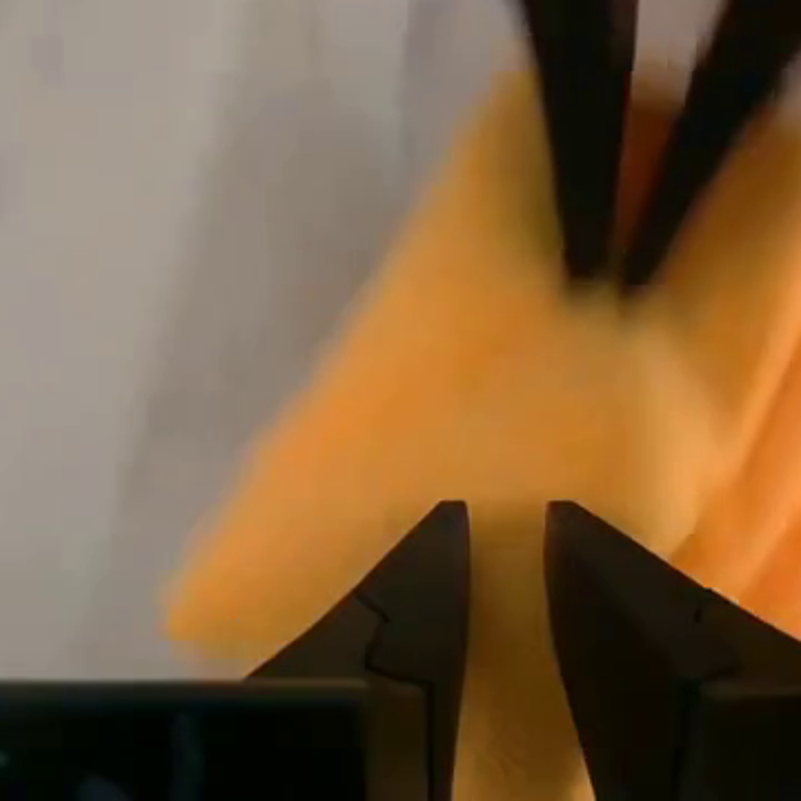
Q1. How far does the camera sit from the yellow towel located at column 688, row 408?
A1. 134 millimetres

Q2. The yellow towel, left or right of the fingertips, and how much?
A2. 34 millimetres right

